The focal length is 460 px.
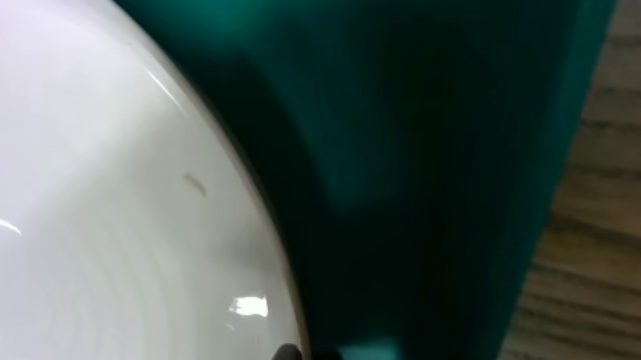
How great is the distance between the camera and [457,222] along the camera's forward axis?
9.0 centimetres

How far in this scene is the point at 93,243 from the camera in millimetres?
107

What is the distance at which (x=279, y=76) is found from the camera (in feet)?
0.301

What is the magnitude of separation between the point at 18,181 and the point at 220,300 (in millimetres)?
58

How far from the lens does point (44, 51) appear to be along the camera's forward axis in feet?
0.319

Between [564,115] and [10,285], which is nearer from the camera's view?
[564,115]

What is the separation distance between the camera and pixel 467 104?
0.084 metres

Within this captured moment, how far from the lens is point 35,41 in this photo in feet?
0.319

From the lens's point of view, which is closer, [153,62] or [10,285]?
[153,62]

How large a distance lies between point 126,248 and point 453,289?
0.244ft

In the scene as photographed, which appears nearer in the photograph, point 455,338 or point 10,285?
point 455,338

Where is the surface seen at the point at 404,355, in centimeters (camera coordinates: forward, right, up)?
(10.0, 1.9, -3.9)

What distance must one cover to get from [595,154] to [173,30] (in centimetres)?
8.5

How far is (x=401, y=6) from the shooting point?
83 mm

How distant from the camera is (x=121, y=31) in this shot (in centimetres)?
9.3

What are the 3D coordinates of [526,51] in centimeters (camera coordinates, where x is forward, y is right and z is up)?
(7.8, 3.5, 2.2)

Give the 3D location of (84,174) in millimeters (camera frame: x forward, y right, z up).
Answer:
(103, -54, 1)

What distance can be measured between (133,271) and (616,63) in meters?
0.107

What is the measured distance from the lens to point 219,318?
0.104 m

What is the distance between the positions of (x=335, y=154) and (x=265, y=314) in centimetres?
3.9

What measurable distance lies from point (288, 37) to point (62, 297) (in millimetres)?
87
